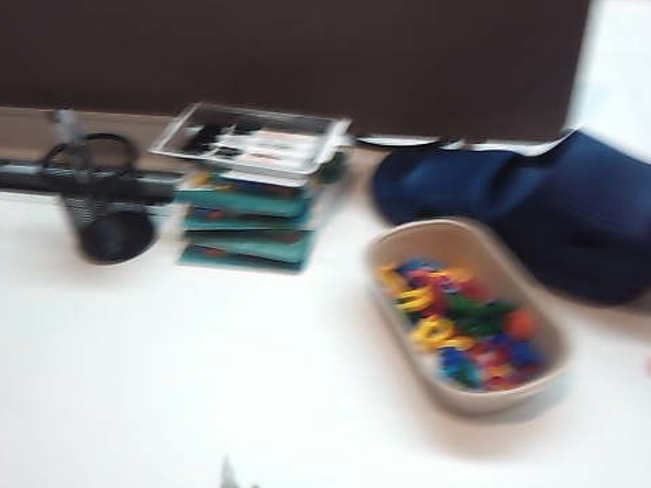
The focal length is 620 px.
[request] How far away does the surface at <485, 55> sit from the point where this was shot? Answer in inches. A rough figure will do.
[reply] Around 25 inches.
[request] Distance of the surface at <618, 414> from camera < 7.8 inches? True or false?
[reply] False.
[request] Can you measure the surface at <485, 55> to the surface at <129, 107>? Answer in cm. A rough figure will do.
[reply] Around 42 centimeters.
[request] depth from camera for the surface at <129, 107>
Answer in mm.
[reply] Around 755 millimeters.
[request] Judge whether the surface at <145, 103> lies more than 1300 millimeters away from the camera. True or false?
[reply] False.
